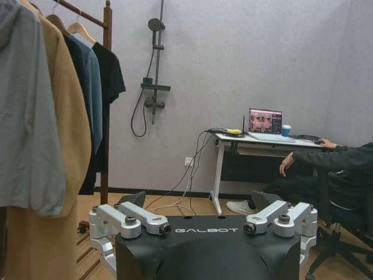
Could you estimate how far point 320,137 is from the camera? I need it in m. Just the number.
2.469
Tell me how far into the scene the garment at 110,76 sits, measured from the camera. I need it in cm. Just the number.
112.7
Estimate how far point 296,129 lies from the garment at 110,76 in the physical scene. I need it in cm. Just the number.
201.9
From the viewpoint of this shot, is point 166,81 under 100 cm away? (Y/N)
N
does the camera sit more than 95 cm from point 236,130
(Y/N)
Y
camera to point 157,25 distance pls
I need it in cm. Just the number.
193.8
